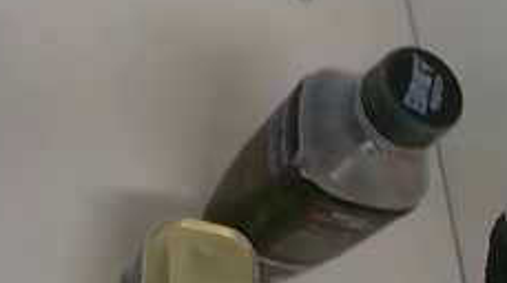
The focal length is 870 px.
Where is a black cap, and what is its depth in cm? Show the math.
Position in the image: (412, 98)
Edge pixels: (378, 65), (445, 132)
Apparent size = √((445 − 378)² + (132 − 65)²) = 95 px
Physical size ≈ 3.8 cm
Depth = focal length × physical size / apparent size = 870 × 3.8 / 95 = 34.8 cm
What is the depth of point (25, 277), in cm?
41.7
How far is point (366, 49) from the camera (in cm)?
58.3
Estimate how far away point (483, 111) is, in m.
0.540
